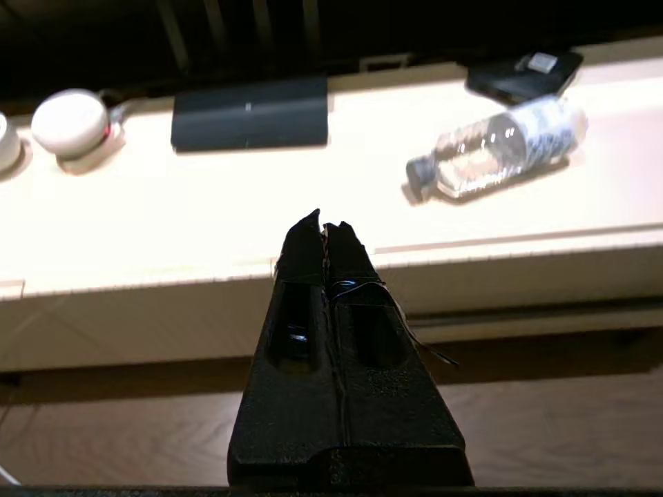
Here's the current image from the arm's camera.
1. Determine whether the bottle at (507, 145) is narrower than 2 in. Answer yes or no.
No
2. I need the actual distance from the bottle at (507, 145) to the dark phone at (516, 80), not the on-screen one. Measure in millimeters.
127 mm
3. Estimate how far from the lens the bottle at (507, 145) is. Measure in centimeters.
51.4 cm
